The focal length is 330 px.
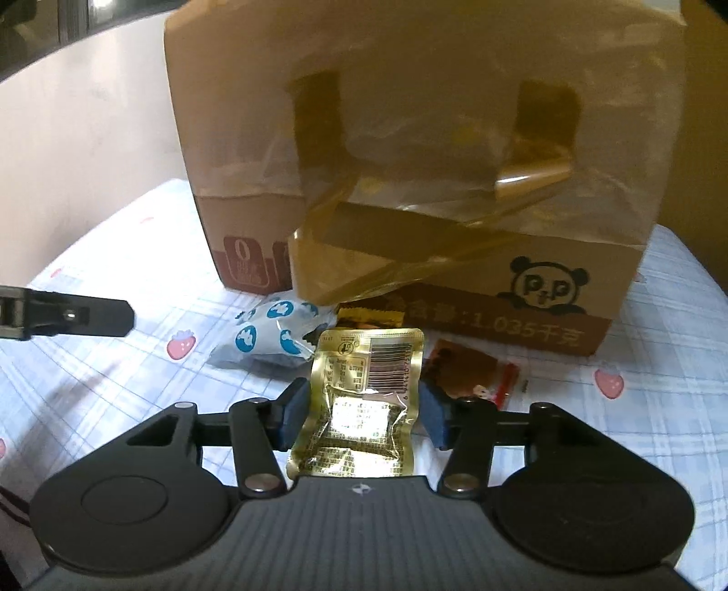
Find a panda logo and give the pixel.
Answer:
(548, 287)

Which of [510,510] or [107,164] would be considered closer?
[510,510]

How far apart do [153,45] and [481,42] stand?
1149mm

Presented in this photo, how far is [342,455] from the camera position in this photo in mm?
116

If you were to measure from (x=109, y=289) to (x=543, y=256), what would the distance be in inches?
13.53

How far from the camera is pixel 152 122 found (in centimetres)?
83.5

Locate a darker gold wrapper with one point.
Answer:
(369,316)

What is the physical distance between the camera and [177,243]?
31.2cm

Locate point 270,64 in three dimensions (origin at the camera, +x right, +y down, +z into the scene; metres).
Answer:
(-0.049, -0.132, 0.150)

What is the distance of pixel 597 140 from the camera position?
126 millimetres

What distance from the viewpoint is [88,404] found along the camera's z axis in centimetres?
15.4

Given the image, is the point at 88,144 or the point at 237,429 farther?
the point at 88,144

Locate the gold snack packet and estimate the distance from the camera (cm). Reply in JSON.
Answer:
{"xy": [361, 400], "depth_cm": 12.9}

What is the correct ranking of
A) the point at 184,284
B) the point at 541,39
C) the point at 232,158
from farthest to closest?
the point at 184,284
the point at 232,158
the point at 541,39

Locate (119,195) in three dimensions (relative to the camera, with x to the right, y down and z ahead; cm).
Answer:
(-78.3, -34.6, 86.6)

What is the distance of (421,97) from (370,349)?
12.6cm

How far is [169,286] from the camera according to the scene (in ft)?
0.821

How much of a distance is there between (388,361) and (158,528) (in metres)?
0.106

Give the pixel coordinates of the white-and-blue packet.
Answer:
(268, 339)

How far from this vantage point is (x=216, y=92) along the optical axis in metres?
0.165

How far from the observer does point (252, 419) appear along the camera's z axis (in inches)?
3.23
